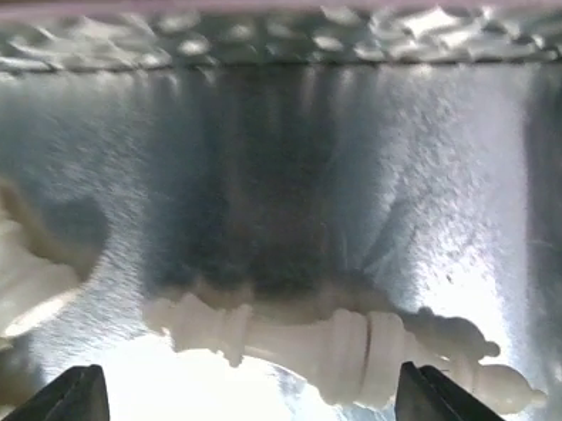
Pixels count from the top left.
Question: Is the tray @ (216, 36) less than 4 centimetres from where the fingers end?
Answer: no

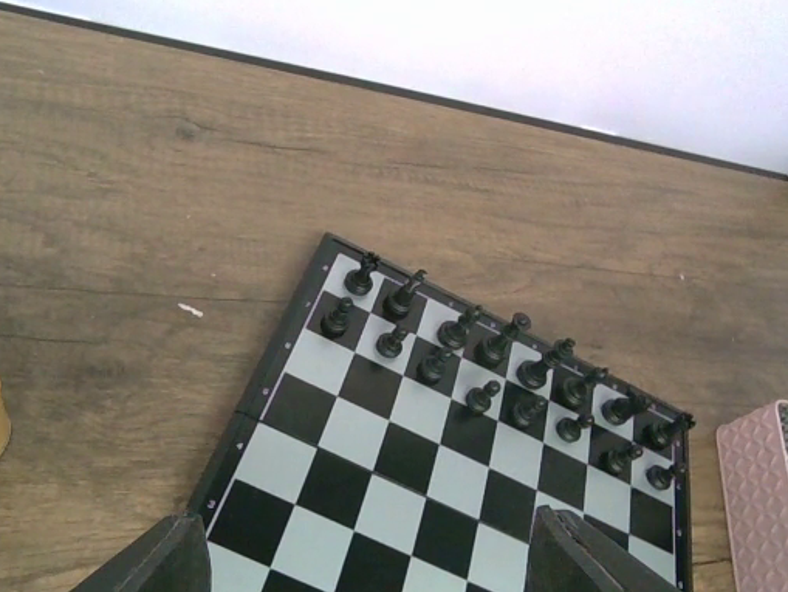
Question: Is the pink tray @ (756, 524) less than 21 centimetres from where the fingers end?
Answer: no

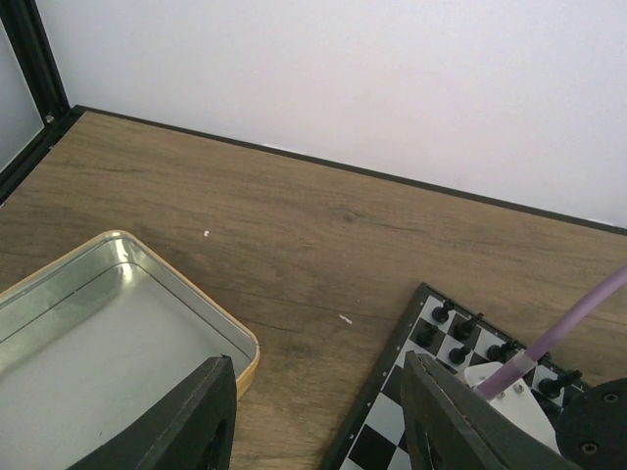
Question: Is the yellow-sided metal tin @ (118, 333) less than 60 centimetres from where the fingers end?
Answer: yes

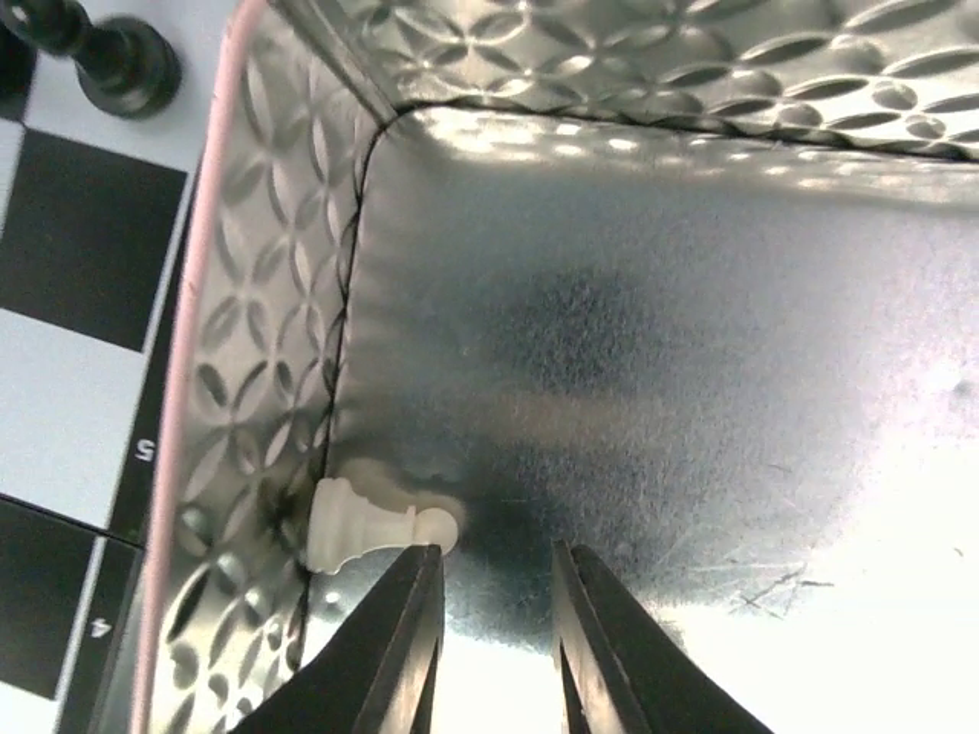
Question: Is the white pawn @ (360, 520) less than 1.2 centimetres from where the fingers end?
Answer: no

